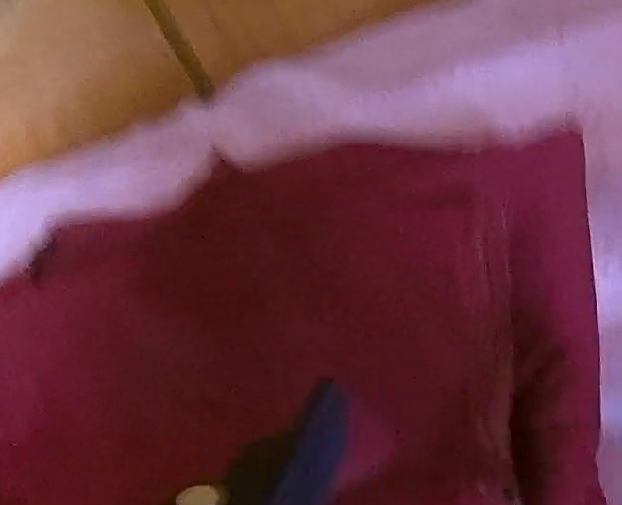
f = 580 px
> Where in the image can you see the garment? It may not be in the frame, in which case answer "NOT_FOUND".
(260, 312)
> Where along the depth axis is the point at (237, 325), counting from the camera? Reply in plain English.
209 millimeters, roughly.
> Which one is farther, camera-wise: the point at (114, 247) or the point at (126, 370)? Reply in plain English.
Farther: the point at (114, 247)
